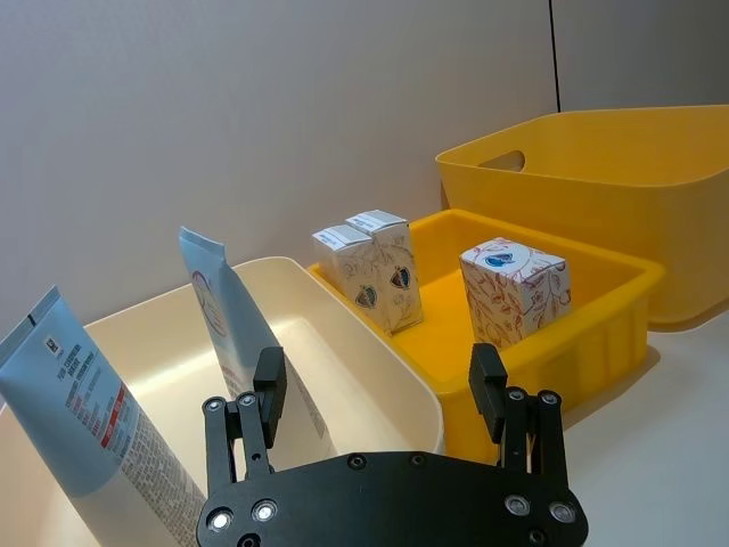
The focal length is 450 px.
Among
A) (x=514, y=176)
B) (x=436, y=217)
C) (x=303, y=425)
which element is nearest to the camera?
(x=303, y=425)

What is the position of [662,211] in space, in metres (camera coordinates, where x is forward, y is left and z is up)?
(0.281, -0.190, 0.041)

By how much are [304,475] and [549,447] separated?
0.08 metres

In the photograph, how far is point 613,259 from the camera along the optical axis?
30.6 centimetres

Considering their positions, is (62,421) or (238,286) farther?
(238,286)

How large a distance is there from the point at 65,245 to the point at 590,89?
633mm

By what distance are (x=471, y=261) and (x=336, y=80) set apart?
0.27 metres

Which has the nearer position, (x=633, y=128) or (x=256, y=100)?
(x=256, y=100)

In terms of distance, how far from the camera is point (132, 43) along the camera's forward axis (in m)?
0.38

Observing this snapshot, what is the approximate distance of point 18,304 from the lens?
398 mm

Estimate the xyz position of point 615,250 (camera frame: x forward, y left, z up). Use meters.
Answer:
(0.319, -0.181, 0.018)

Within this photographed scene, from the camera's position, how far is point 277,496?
0.12m

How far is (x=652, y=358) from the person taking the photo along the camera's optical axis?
311 mm

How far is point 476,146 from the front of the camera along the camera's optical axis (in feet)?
1.75

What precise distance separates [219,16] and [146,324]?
29.4 cm

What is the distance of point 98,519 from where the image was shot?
0.18 metres

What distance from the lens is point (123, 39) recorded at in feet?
1.22

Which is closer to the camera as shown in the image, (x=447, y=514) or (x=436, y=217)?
(x=447, y=514)

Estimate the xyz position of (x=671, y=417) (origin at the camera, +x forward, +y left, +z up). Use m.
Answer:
(0.266, -0.185, -0.085)

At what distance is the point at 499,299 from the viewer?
10.57 inches

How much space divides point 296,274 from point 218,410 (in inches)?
11.12

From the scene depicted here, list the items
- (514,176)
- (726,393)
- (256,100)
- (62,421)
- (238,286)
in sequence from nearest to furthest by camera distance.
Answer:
(62,421) < (238,286) < (726,393) < (514,176) < (256,100)

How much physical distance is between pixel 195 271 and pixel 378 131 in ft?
1.02
